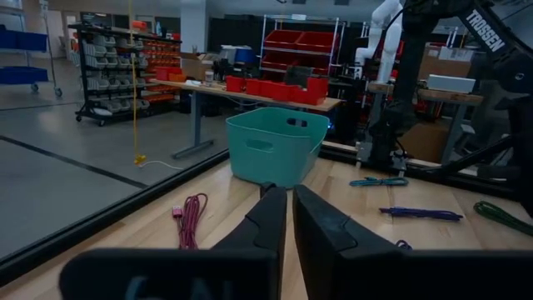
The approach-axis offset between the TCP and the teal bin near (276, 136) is 384 millimetres.
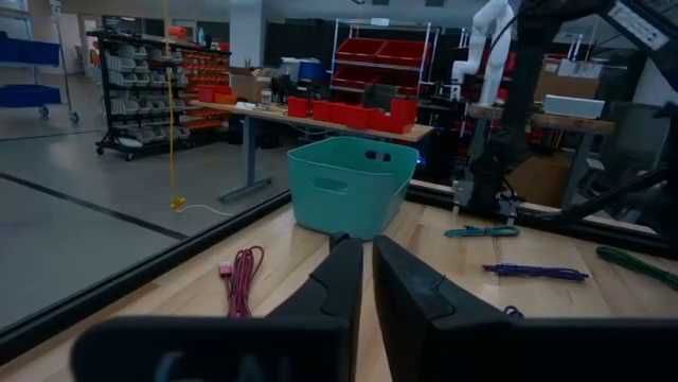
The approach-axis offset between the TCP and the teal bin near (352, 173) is 384 millimetres.
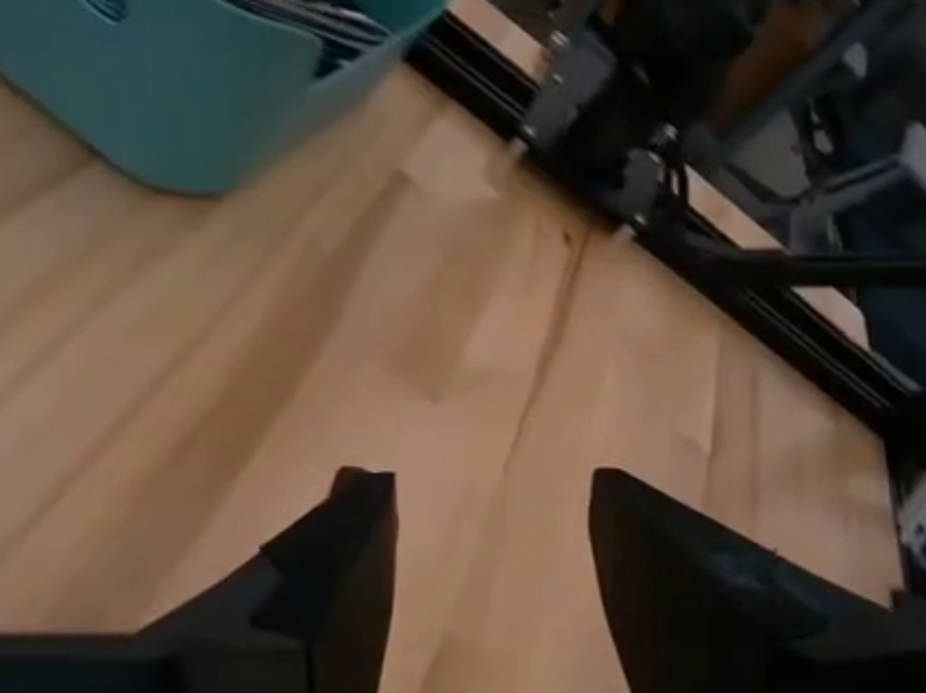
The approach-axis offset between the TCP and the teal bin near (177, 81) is 214 millimetres.
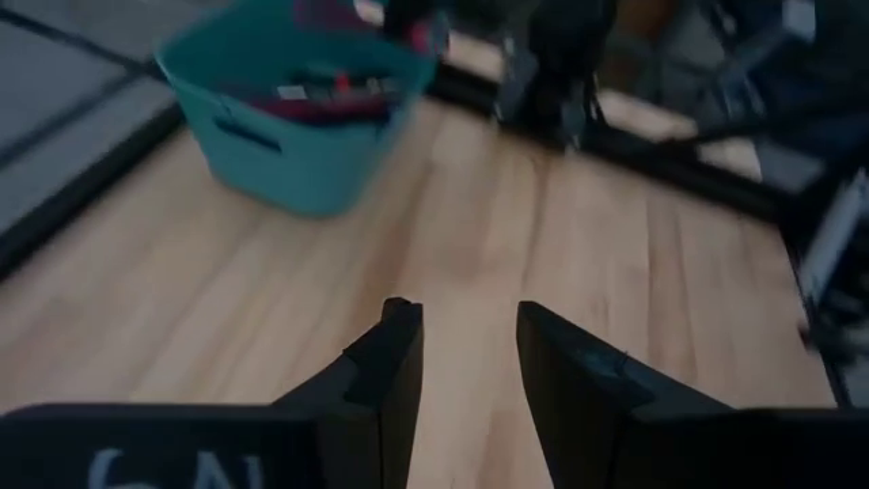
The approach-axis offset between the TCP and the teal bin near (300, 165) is 264 millimetres.
